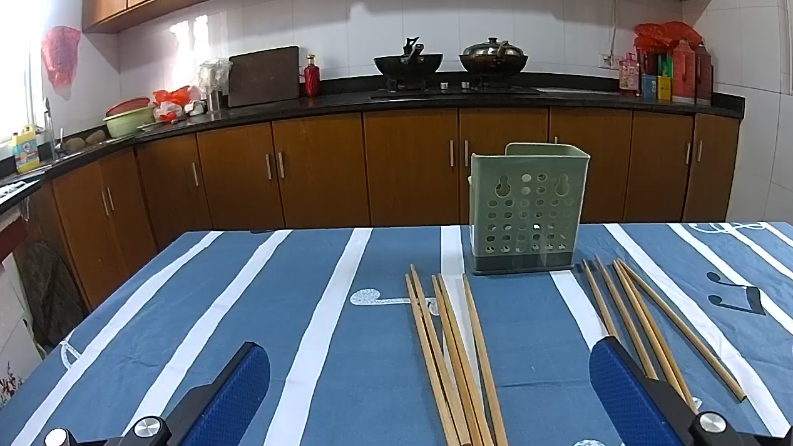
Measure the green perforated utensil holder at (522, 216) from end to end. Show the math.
True size ≈ 15.5 cm
Edges: (526, 272), (531, 143)
Size in the image = √((531 − 526)² + (272 − 143)²) = 129 px
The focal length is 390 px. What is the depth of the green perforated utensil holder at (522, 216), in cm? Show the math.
Distance = focal length × true size ÷ size in the image = 390 × 15.5 ÷ 129 = 46.9 cm
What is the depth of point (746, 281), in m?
0.392
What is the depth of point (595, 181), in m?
1.606
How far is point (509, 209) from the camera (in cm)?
42.0
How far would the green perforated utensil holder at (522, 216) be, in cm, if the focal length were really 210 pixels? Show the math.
Distance = focal length × true size ÷ size in the image = 210 × 15.5 ÷ 129 = 25.2 cm
